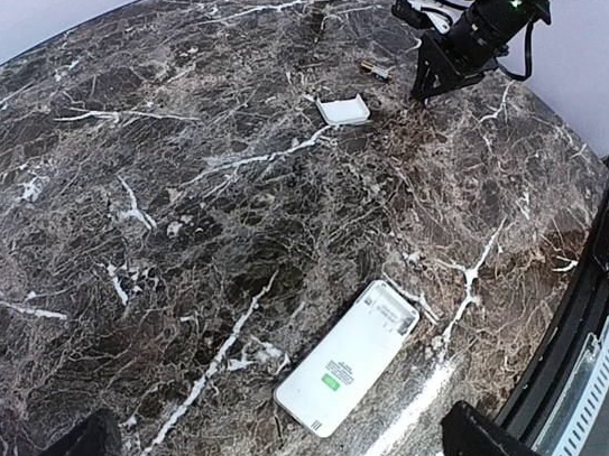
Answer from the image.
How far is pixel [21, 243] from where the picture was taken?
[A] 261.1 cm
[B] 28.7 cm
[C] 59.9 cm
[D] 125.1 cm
B
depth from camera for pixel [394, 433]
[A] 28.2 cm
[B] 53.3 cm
A
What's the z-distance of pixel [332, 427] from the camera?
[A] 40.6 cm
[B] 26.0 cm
B
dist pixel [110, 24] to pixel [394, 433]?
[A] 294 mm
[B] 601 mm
B
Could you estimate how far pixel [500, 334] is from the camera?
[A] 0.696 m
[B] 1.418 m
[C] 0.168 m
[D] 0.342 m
D
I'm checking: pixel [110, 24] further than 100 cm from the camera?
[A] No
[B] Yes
A
